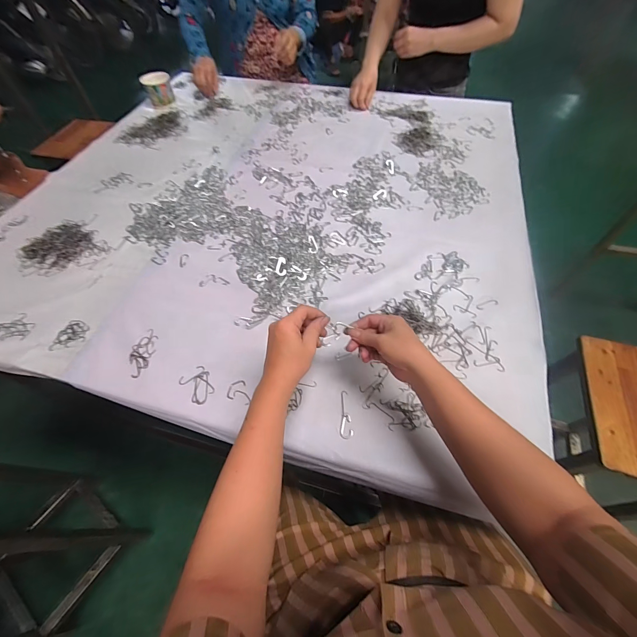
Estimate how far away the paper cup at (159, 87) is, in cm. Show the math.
Edge pixels: (151, 71), (163, 107)
Actual size ≈ 12.8 cm
Apparent size = √((163 − 151)² + (107 − 71)²) = 38 px
Focal length ≈ 310 px
Depth = focal length × actual size / apparent size = 310 × 12.8 / 38 = 104.4 cm
